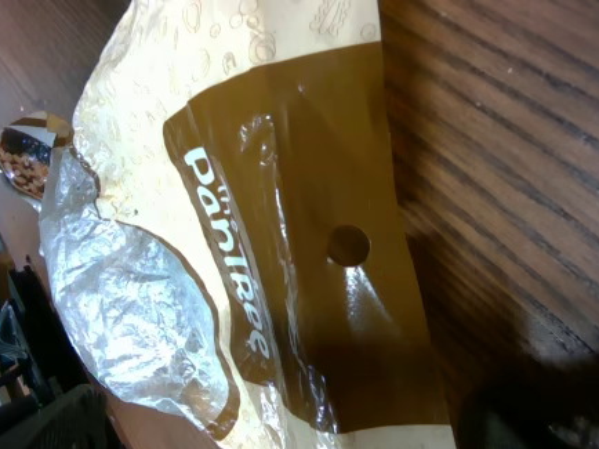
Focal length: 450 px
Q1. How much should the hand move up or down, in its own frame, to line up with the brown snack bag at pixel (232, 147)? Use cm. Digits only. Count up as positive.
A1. 5.0

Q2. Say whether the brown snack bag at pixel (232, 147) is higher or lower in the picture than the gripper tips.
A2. higher

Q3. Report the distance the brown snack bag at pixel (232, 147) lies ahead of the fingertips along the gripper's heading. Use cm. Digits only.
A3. 3.0

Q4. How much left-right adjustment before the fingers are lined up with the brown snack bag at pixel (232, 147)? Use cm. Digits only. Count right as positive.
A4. -1.4

